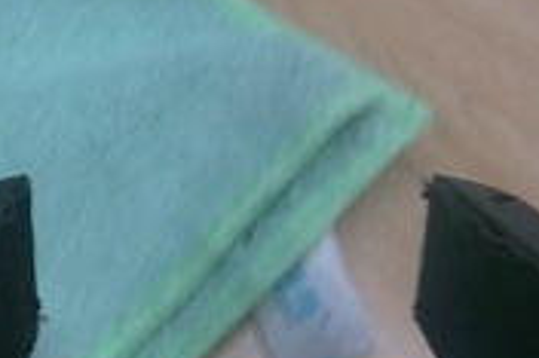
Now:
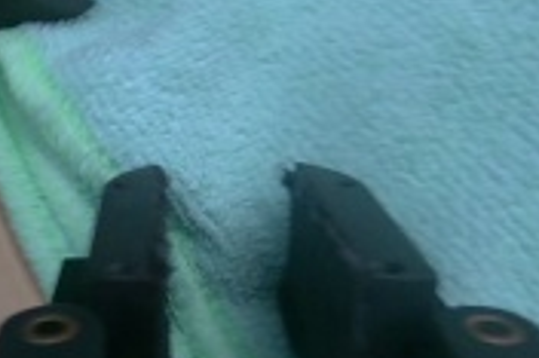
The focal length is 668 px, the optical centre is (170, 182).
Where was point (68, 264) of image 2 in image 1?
on the gripper
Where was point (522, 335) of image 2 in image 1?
on the gripper
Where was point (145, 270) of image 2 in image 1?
on the gripper
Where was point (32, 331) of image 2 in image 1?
on the gripper
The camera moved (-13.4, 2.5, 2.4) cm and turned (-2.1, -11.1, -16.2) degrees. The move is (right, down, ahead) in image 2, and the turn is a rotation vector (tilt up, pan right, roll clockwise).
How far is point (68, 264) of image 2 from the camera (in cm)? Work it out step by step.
Match in image 1: it moves with the camera, so can't triangulate
Estimated depth ~ 8.2 cm
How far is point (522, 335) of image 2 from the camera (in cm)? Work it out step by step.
Match in image 1: it moves with the camera, so can't triangulate
Estimated depth ~ 6.9 cm
